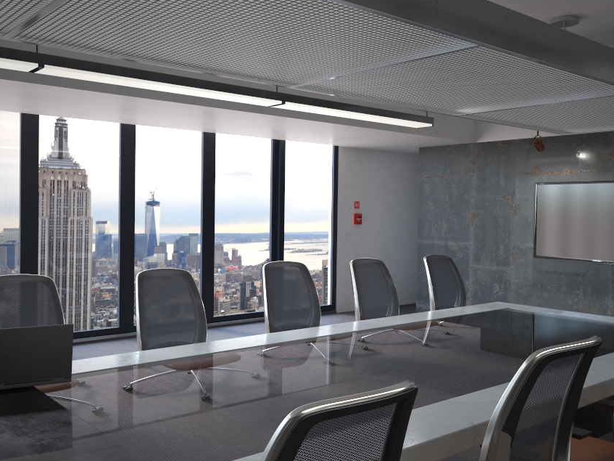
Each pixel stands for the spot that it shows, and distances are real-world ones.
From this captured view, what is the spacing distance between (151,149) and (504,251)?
4.80m

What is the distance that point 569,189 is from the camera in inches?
310

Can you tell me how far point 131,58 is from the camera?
125 inches

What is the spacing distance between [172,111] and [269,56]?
11.5 feet

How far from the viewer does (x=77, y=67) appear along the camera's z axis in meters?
4.22

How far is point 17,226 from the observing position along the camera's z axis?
22.5 feet

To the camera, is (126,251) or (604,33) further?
(126,251)

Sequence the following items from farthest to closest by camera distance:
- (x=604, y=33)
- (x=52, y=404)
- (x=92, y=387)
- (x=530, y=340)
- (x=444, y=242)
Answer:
(x=444, y=242), (x=604, y=33), (x=530, y=340), (x=92, y=387), (x=52, y=404)

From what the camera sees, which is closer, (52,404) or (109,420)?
(109,420)

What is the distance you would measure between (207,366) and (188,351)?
38cm

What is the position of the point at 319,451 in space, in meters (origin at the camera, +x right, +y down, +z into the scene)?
(0.03, 0.51, 1.50)

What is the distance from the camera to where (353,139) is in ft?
28.9

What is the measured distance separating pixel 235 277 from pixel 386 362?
18.0 feet

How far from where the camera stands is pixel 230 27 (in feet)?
8.78

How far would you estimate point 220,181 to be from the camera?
8.56 meters

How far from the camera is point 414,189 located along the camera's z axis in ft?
36.2

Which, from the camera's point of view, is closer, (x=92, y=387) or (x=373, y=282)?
(x=92, y=387)

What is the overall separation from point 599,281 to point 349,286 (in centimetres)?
367

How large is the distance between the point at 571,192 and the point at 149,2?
21.9ft

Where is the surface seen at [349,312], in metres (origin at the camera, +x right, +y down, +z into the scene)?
(0.65, 1.27, 9.99)

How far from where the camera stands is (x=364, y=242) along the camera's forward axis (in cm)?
1028

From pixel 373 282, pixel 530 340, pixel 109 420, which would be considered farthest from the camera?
pixel 373 282

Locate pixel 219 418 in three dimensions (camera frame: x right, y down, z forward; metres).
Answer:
(-0.34, 0.73, 2.48)
